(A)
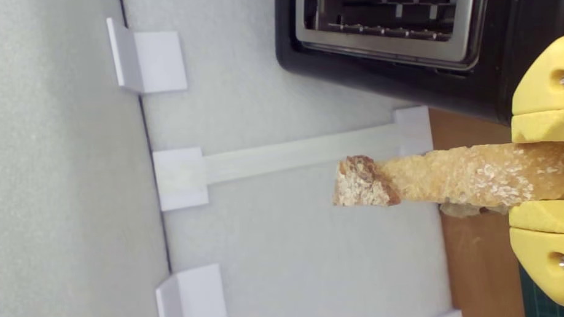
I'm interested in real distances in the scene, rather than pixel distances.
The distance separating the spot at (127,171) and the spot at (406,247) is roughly 457 millimetres.
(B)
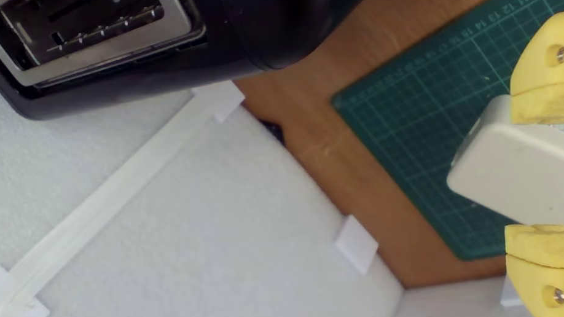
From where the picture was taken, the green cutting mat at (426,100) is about 581 millimetres away.
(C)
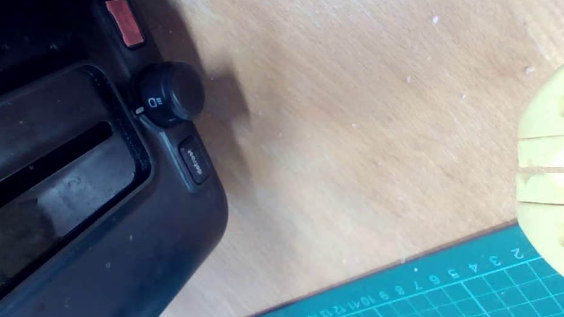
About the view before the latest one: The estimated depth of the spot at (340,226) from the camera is 750 millimetres.
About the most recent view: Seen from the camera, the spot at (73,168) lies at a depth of 219 millimetres.
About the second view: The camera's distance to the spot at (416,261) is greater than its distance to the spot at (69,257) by 311 millimetres.
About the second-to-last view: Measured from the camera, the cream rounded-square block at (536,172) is 479 millimetres away.
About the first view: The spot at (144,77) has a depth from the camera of 519 millimetres.
